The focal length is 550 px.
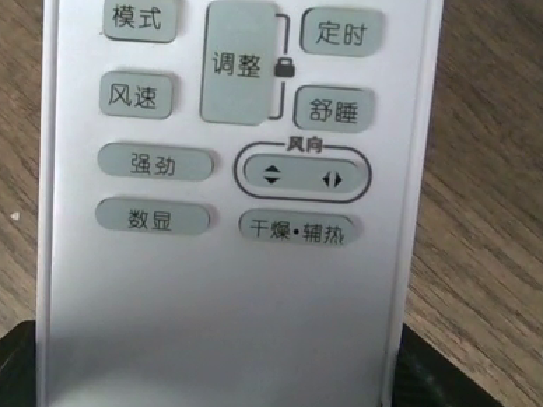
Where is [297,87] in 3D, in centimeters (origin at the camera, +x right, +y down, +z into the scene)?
(0.4, -1.6, 7.6)

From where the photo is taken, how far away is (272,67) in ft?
0.245

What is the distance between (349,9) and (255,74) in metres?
0.015

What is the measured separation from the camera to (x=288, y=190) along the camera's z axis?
0.078 m

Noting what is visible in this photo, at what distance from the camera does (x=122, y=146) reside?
75mm

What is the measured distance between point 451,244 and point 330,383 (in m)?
0.136

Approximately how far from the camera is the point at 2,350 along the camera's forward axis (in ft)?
0.248

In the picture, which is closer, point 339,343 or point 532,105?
point 339,343

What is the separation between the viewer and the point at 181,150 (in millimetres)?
76

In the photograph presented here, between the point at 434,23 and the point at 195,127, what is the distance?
0.119 ft

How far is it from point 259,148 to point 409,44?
0.025 m

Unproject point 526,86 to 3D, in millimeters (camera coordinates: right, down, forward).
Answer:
(93, -44, 206)

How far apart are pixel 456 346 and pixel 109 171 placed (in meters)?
0.169

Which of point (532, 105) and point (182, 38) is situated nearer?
point (182, 38)

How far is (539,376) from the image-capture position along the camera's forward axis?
0.208m

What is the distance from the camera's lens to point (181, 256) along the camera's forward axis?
0.079 m

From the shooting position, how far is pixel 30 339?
0.080 meters

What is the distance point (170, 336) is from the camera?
0.267 feet

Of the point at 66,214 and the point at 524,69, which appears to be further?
the point at 524,69

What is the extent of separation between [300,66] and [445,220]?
0.147 m

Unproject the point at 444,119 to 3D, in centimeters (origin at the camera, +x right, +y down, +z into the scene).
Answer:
(6.4, -3.1, 20.7)
